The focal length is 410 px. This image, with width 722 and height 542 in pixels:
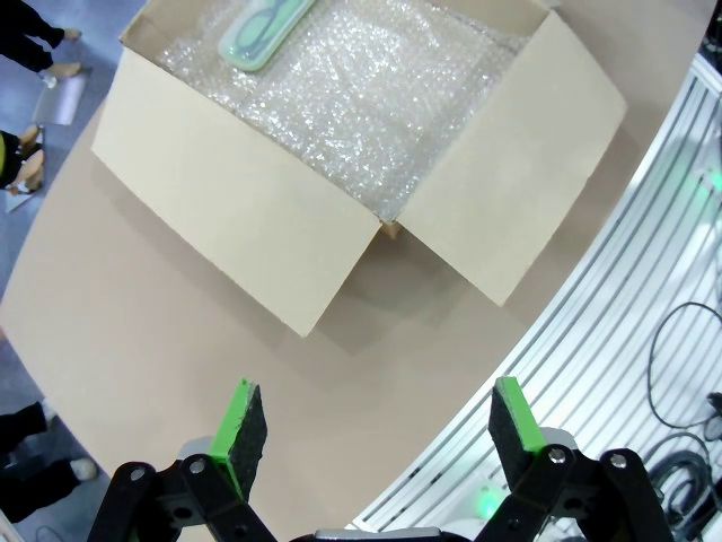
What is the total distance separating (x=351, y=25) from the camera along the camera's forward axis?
400 mm

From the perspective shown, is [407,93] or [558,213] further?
[407,93]

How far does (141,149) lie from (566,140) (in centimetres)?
40.4

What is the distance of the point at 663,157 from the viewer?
496mm

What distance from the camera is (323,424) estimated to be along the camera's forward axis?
0.413 meters

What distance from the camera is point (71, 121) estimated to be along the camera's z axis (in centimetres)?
151.1

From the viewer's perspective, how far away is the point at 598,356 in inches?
20.25

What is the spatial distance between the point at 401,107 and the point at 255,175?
170 mm

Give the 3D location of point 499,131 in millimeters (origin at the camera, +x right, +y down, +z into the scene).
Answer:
(108, -113, 292)

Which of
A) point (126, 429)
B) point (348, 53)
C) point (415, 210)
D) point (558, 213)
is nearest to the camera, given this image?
point (415, 210)

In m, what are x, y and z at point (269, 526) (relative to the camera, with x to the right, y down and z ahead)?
(-0.110, 0.300, 0.421)

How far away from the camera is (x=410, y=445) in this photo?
401mm

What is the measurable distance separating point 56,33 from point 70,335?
6.412ft

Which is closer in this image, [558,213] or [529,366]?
[558,213]

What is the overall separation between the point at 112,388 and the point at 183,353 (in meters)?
0.130

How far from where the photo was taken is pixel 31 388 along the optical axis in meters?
1.451

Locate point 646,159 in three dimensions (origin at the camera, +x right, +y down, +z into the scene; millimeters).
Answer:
(329, -134, 375)

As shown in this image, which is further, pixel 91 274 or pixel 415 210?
pixel 91 274

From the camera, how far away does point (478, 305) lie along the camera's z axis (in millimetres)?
394

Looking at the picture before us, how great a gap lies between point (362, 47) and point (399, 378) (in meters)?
0.354

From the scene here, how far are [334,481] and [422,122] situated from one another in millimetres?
391

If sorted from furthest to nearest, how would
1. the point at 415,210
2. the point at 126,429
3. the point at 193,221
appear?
the point at 126,429
the point at 193,221
the point at 415,210

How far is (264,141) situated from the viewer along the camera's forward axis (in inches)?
12.35
